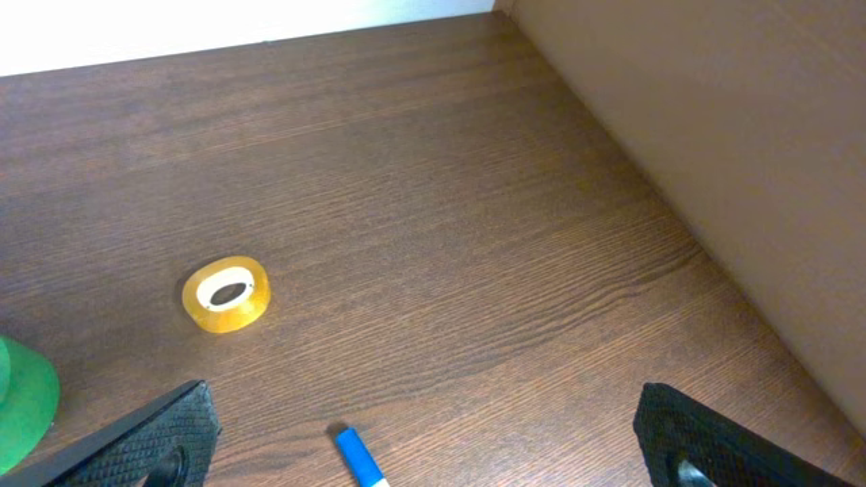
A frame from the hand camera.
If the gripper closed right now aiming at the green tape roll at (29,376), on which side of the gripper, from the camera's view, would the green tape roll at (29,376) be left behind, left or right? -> left
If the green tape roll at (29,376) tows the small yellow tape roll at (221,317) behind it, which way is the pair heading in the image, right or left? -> left
